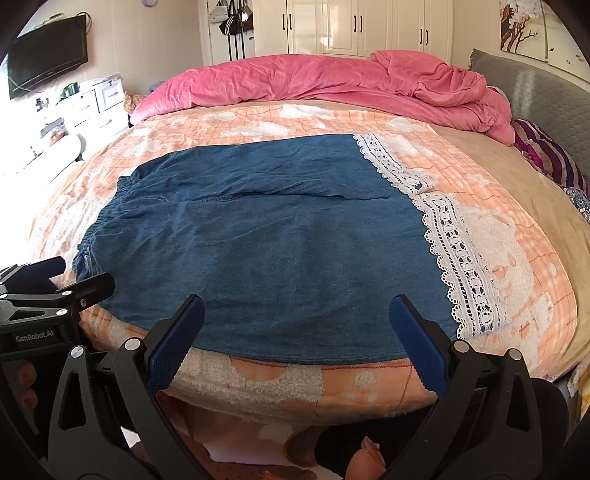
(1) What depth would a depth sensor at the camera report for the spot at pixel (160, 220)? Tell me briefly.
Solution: The camera is 25.2 cm from the spot at pixel (160, 220).
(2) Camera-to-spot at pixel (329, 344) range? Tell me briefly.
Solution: Maybe 15.8 cm.
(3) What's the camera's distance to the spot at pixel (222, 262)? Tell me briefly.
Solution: I'd estimate 21.0 cm.
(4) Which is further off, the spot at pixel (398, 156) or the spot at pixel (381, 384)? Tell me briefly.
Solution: I'd go with the spot at pixel (398, 156).
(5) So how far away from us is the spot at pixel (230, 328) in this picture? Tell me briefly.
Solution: I'd estimate 16.8 cm.
